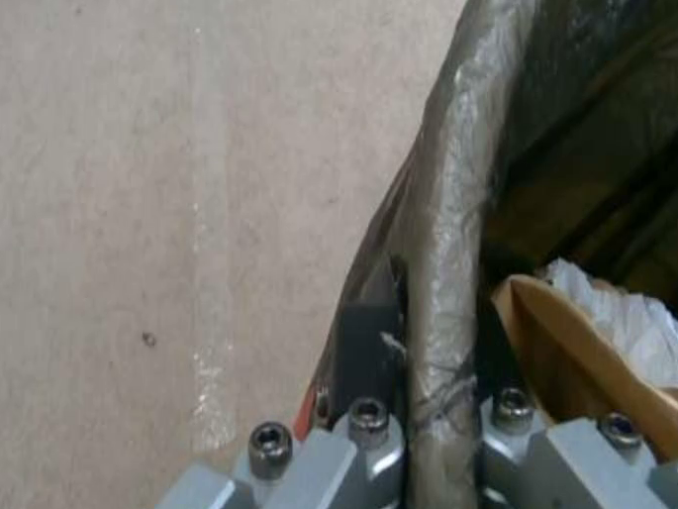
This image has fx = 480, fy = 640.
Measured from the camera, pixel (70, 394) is 20.4 in away.
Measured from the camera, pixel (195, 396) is 19.8 in away.
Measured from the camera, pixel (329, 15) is 29.0 in away.
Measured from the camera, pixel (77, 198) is 25.0 in away.
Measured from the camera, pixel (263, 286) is 21.6 in away.
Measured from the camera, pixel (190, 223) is 23.5 in away.
